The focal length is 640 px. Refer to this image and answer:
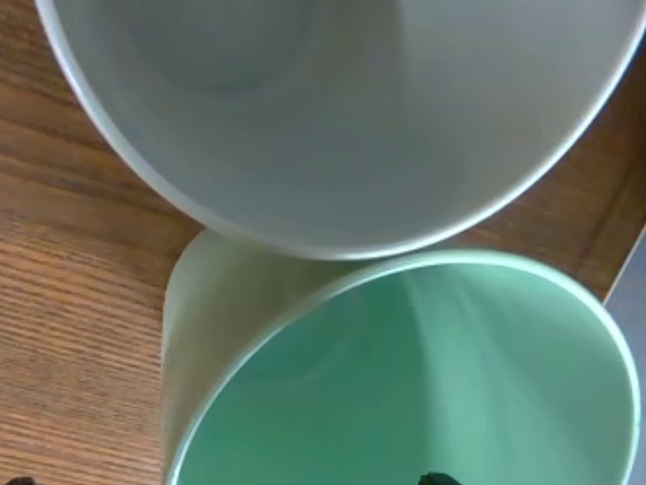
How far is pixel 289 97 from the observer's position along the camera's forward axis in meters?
0.160

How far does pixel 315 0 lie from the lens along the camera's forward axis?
157 millimetres

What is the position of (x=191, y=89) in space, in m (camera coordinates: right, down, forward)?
(-0.032, -0.036, 0.152)

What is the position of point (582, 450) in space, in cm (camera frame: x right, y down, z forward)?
(4.9, 4.0, 12.5)

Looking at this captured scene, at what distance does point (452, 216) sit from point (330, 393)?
0.098 m

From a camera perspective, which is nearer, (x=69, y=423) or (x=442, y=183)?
(x=442, y=183)

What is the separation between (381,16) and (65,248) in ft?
0.308

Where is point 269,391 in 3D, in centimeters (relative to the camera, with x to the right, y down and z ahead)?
(-1.5, 4.1, 17.1)

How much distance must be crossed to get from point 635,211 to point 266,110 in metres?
0.120

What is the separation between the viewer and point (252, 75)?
6.14 inches

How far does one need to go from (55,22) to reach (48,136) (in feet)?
0.282

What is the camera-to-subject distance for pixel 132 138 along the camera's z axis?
0.236 feet

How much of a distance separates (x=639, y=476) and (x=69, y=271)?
0.689 ft

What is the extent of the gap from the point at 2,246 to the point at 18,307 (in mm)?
16

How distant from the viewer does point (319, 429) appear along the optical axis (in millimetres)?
166

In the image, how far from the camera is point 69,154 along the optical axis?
0.477 feet

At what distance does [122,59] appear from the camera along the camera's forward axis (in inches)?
5.67

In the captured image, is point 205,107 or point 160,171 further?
point 205,107

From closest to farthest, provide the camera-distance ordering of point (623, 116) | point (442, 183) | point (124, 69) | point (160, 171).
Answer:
point (160, 171)
point (442, 183)
point (124, 69)
point (623, 116)

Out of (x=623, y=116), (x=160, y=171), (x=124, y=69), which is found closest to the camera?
(x=160, y=171)

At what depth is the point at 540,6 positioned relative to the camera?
3.88 inches

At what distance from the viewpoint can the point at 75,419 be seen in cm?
16.2
